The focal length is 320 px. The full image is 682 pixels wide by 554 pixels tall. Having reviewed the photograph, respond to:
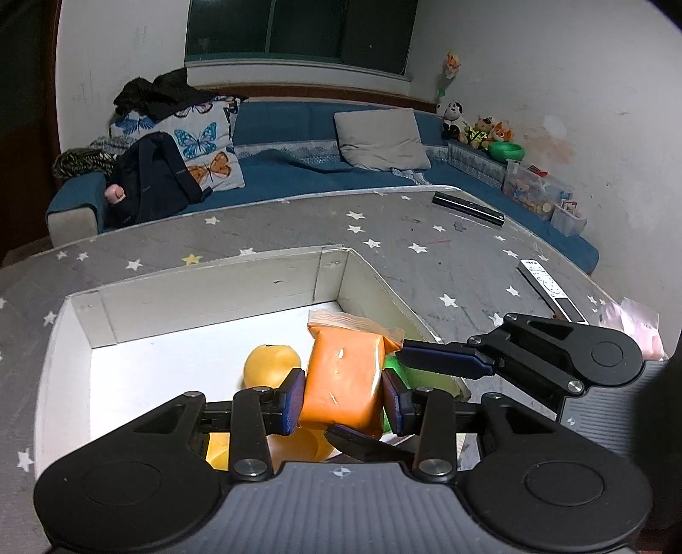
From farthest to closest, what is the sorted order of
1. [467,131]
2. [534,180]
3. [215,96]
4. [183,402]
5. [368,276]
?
[467,131], [534,180], [215,96], [368,276], [183,402]

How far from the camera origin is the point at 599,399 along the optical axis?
0.096m

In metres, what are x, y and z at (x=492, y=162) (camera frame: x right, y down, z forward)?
(1.014, -0.938, 1.846)

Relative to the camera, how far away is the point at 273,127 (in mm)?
1596

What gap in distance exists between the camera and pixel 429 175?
1.839 m

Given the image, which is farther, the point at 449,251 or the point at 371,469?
the point at 449,251

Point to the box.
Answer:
(204, 294)

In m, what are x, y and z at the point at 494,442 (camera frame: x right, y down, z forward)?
(0.038, 0.035, 0.067)

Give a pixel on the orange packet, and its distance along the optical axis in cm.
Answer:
[343, 379], 15.3 cm

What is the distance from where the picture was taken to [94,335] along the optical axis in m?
0.226

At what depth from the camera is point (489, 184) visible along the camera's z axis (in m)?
1.920

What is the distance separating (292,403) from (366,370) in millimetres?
51

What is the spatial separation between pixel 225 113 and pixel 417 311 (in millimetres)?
1458

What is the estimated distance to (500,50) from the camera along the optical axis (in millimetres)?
1592

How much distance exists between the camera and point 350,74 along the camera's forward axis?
214.6 cm

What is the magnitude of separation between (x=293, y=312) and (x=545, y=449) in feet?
0.942

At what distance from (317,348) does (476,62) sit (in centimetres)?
272.7

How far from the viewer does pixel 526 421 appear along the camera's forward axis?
0.076 metres

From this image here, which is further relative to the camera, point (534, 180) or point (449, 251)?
point (534, 180)
